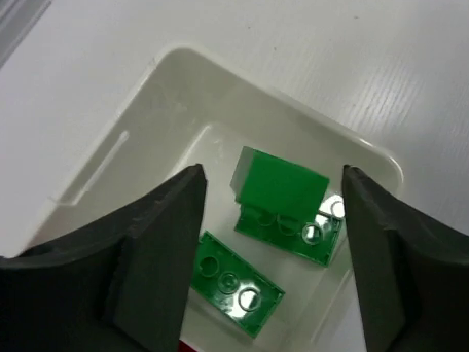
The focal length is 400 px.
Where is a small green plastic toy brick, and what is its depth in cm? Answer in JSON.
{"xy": [225, 279], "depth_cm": 24.8}
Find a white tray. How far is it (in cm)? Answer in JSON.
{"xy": [193, 110], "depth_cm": 26.8}
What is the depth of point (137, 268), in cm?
8.5
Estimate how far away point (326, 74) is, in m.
0.302
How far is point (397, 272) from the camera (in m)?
0.075
